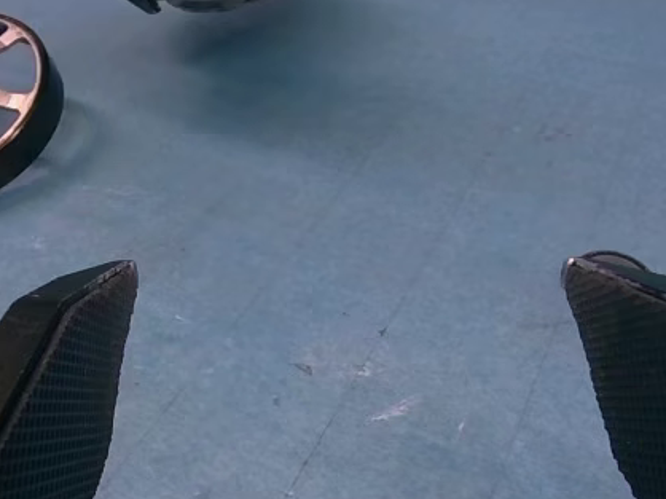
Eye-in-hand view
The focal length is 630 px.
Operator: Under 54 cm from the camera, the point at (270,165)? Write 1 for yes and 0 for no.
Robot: 1
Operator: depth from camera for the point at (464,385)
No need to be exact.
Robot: ~16 cm
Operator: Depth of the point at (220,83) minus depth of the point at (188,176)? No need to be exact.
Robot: ~4 cm
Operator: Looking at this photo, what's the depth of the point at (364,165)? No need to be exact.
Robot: ~22 cm
